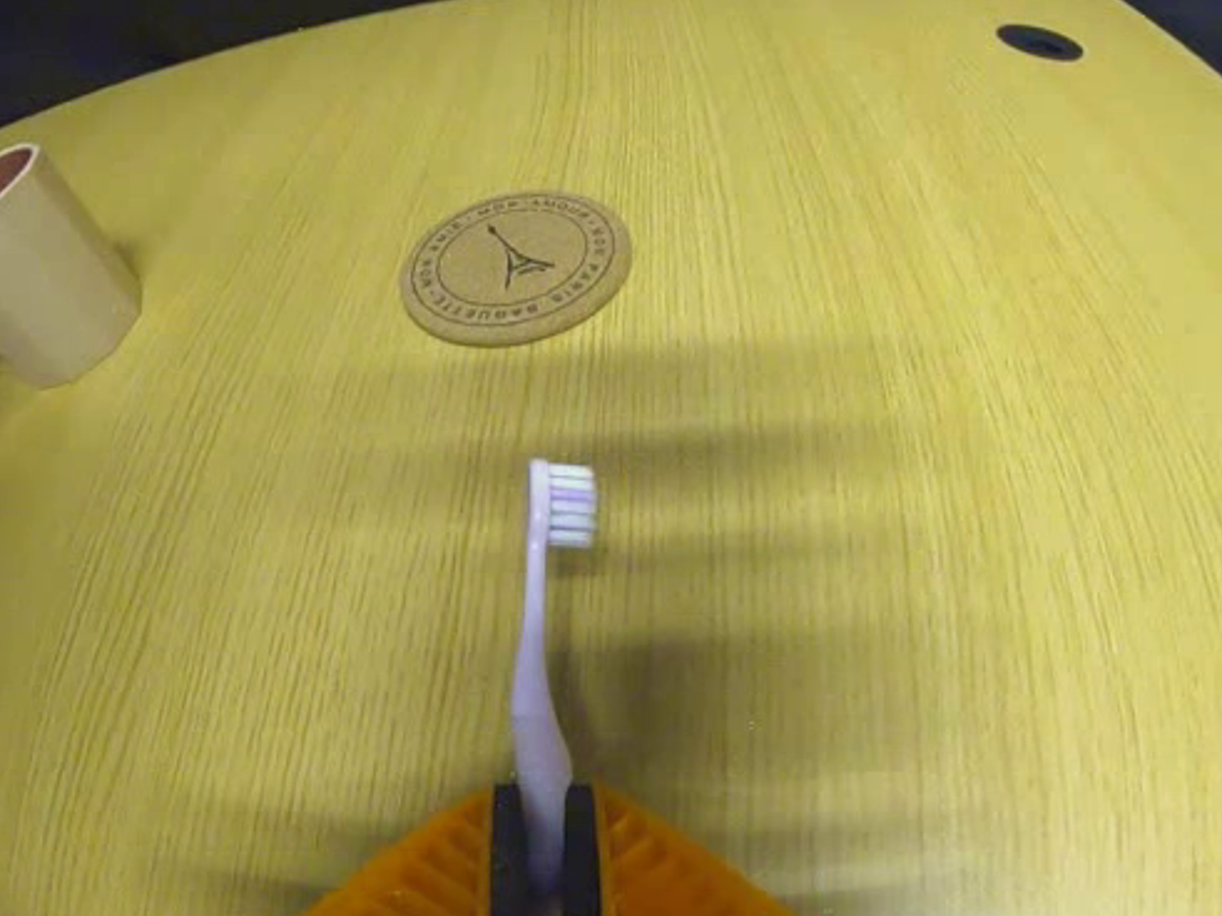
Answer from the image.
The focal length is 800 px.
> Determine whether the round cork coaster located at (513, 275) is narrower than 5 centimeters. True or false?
false
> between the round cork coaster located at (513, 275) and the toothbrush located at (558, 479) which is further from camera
the round cork coaster
